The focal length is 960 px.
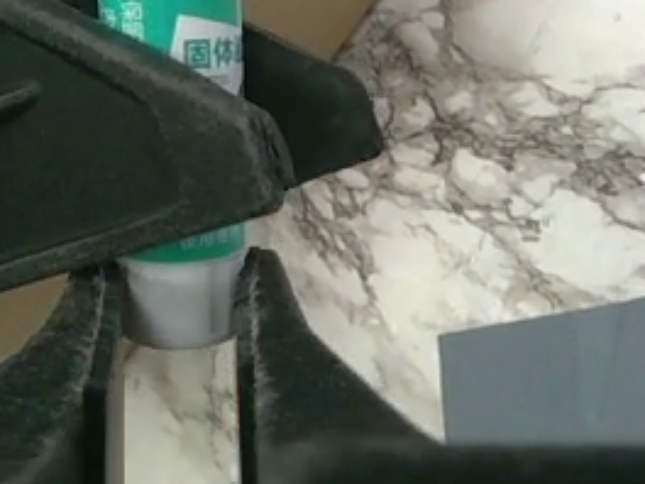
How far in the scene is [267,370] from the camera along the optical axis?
0.097 m

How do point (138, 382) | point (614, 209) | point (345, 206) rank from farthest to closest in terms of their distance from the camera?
point (345, 206) → point (614, 209) → point (138, 382)

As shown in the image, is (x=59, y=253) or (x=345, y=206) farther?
(x=345, y=206)

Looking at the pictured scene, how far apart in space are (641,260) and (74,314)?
0.374 m

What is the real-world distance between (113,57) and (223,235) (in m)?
0.029

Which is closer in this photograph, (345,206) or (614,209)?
(614,209)

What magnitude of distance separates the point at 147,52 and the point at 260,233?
45.0 cm

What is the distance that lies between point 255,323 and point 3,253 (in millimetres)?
43

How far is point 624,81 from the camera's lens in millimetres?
484

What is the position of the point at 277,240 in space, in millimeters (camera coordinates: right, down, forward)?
(-27, -1, 558)

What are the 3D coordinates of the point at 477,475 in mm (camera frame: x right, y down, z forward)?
(5, 8, 35)

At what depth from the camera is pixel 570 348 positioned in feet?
1.472

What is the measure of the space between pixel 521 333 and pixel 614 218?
0.226 feet

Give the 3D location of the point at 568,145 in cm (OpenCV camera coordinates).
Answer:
(12.2, -4.9, 48.7)

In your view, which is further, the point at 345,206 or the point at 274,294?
the point at 345,206

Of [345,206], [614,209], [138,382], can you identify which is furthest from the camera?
[345,206]

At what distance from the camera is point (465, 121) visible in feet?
1.713

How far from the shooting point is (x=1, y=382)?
0.094m

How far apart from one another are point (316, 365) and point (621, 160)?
400 mm

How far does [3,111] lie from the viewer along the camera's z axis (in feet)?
0.408

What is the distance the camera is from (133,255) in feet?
0.422

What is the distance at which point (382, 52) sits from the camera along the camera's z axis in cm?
56.9

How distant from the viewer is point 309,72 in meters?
0.133
